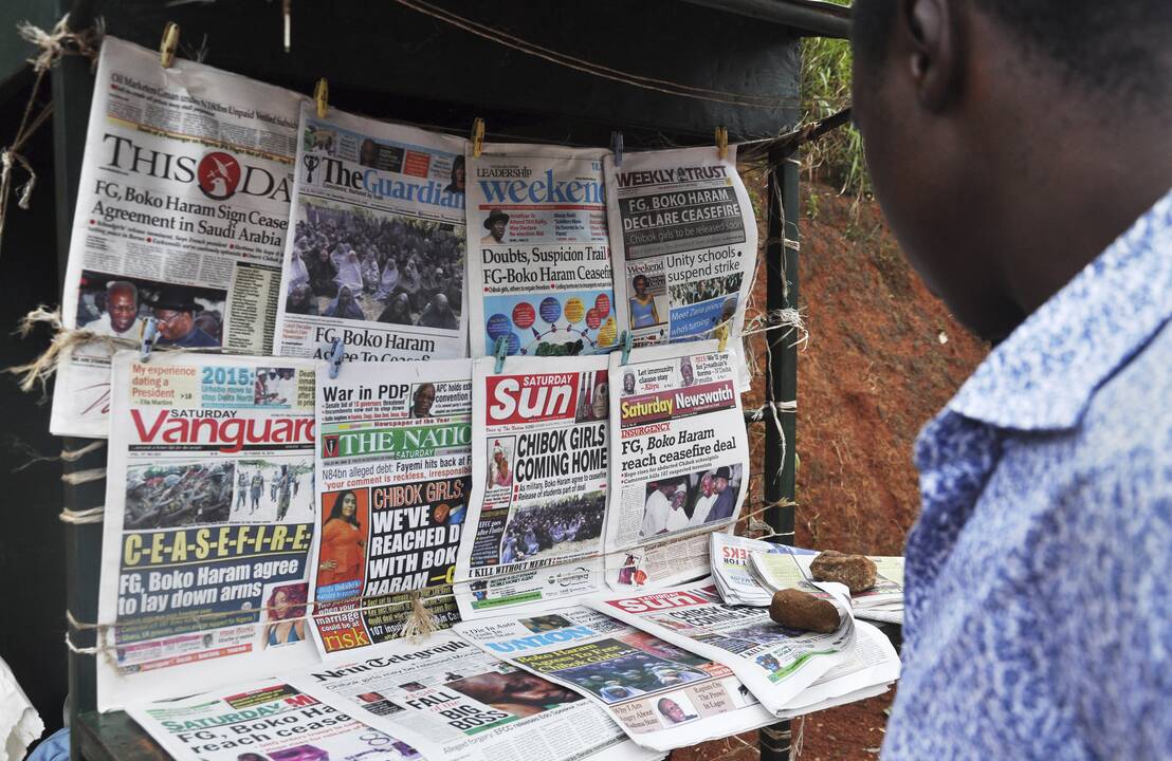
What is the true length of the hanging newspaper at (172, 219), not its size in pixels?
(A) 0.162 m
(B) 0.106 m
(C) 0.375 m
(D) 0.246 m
(C) 0.375 m
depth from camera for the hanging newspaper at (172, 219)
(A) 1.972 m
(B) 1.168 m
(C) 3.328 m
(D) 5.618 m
(B) 1.168 m
